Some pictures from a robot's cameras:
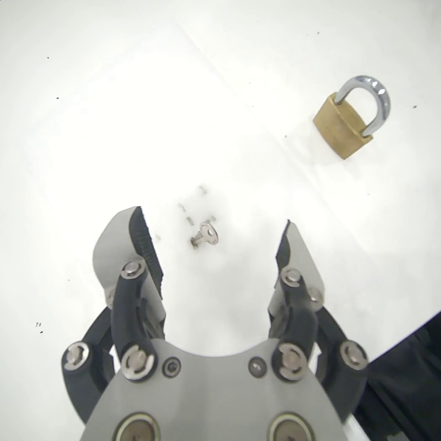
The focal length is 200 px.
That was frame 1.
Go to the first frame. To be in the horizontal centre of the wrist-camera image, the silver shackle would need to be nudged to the left.
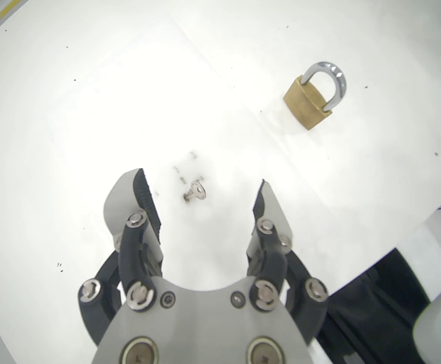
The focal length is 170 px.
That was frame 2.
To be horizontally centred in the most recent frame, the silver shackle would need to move left.
